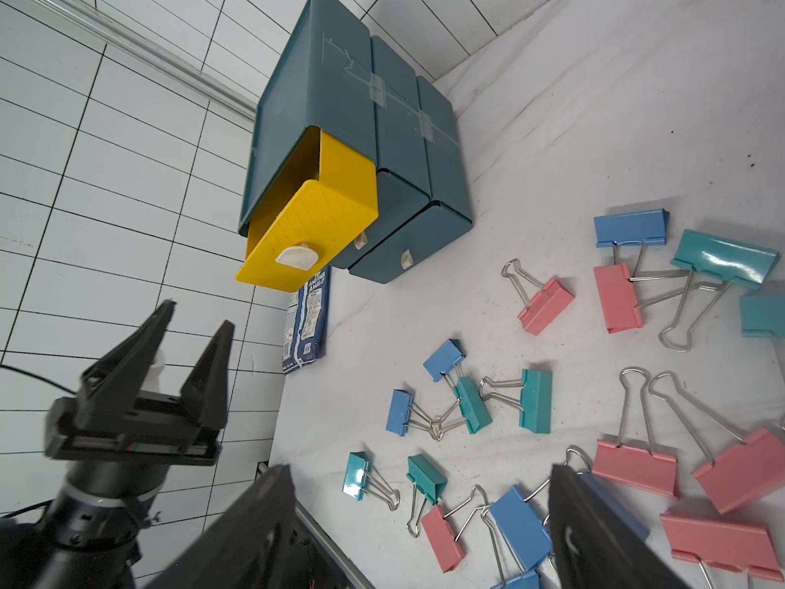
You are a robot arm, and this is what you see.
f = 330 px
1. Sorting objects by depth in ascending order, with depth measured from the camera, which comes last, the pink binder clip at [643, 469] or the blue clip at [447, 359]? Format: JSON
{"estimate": "the blue clip"}
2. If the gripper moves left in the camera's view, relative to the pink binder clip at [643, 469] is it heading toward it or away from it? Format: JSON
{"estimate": "away from it"}
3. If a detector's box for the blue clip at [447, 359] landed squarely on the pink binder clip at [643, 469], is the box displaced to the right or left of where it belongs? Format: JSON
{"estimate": "right"}
